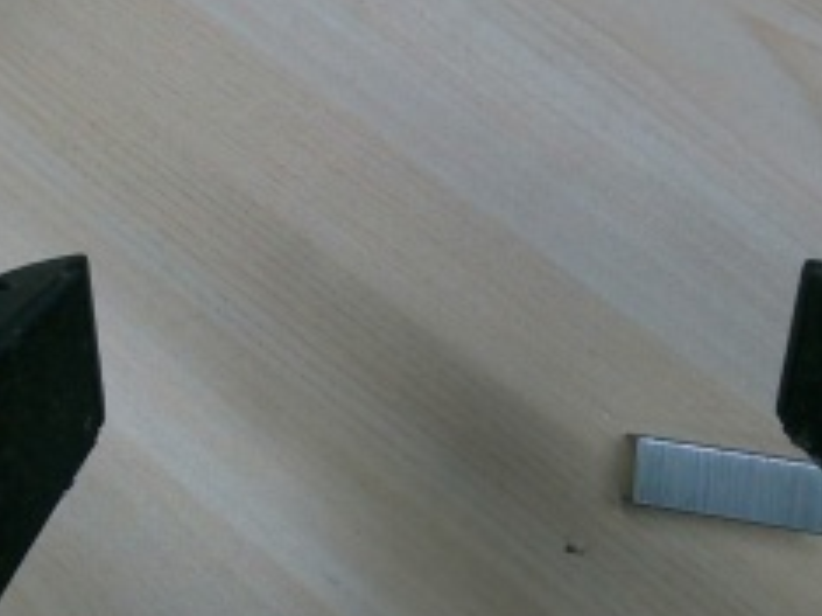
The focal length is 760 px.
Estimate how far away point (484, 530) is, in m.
0.145
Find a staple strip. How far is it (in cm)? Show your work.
Pixel: (732, 484)
Opposite edges: (725, 520), (736, 451)
Size in pixels = √((736 - 725)² + (520 - 451)²) = 70 px
Actual size ≈ 1.2 cm
Distance from the camera = focal length · actual size / size in pixels = 760 · 1.2 / 70 = 13.0 cm
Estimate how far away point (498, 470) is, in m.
0.147
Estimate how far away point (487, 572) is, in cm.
14.3
